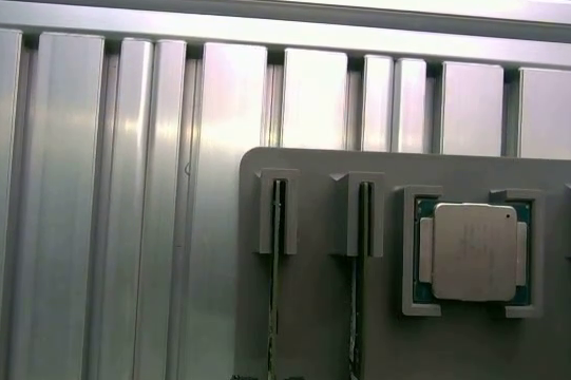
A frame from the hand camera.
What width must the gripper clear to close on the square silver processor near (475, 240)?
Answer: 3.8 cm.
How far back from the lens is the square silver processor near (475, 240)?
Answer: 18.2 cm.
